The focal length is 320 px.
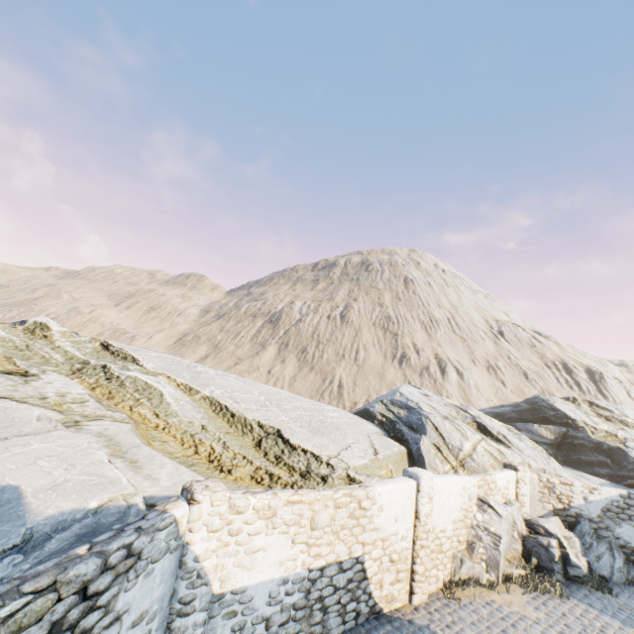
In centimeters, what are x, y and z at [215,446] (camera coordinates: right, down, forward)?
(-325, 414, 1016)

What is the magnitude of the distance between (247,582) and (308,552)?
142 centimetres

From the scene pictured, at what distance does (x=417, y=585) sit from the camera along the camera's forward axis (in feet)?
28.0

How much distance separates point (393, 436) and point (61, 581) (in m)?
13.8

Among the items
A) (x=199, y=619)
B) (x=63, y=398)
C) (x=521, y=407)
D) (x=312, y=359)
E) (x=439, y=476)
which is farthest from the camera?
(x=312, y=359)

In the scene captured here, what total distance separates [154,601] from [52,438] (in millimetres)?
3199

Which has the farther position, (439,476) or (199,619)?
(439,476)

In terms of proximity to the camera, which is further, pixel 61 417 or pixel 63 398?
pixel 63 398

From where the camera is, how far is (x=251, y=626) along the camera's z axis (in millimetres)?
5949

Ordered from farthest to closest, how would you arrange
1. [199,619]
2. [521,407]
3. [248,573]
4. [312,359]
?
[312,359] → [521,407] → [248,573] → [199,619]

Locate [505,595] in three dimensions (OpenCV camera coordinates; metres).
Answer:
(5.61, 8.29, 9.42)

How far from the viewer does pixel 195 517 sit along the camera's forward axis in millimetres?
5410

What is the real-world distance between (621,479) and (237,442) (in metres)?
25.5

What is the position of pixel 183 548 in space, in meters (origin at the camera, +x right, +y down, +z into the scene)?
(-2.22, 3.86, 5.29)

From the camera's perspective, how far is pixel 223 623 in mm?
5660

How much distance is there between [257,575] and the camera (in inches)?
240

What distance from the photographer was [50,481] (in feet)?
16.1

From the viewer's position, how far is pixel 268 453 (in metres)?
10.7

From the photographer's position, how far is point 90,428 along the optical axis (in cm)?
798

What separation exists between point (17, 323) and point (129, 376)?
5206mm

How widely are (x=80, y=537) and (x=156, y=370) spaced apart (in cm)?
793

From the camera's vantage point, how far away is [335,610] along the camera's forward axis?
23.2 ft
